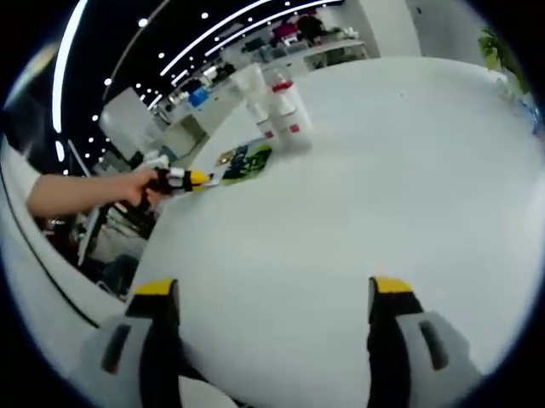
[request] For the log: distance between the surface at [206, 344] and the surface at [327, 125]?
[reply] 0.443 meters
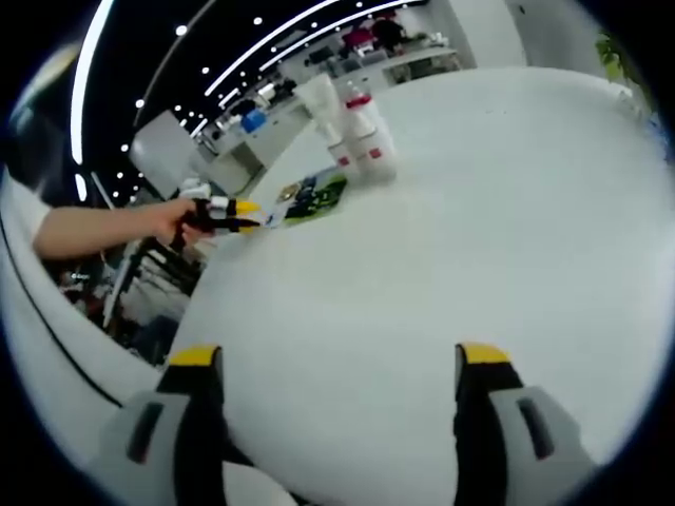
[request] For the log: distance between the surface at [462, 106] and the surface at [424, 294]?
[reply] 0.456 meters
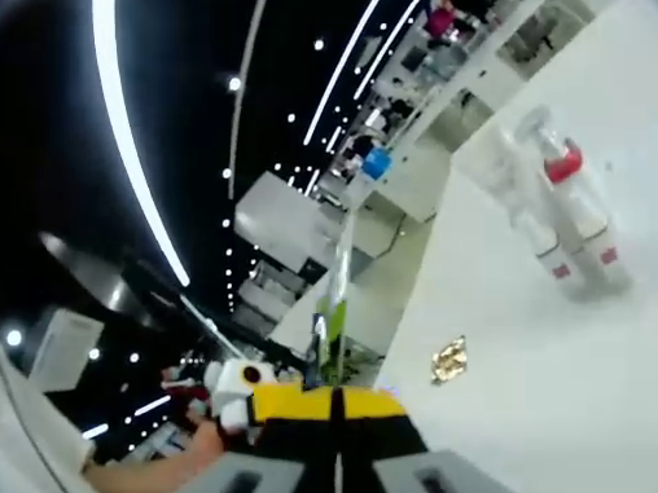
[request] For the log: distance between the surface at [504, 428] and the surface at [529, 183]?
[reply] 0.226 meters
